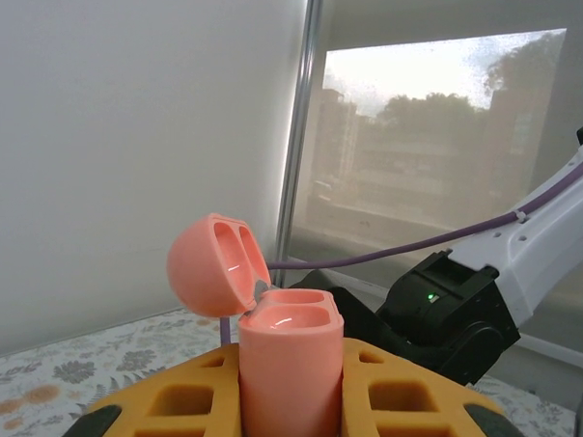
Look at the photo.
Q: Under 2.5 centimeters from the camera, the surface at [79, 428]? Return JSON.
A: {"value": false}
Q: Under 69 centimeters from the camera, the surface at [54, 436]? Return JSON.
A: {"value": true}
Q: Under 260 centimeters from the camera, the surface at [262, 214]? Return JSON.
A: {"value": true}
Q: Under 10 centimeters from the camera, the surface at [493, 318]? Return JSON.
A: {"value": false}
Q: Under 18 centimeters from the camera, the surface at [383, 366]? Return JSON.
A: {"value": true}
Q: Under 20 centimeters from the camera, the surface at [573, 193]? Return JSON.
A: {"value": false}
